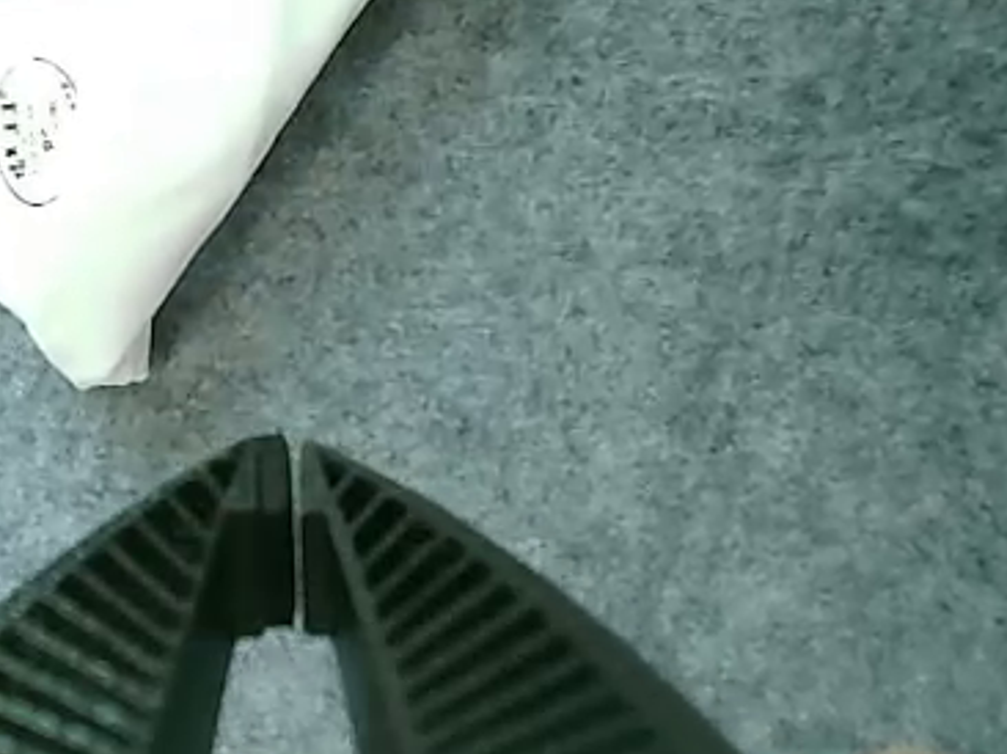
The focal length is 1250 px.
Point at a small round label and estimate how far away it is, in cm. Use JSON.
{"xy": [37, 94], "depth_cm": 22.0}
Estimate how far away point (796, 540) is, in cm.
20.7
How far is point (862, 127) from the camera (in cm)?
20.6
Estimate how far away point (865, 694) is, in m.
0.205
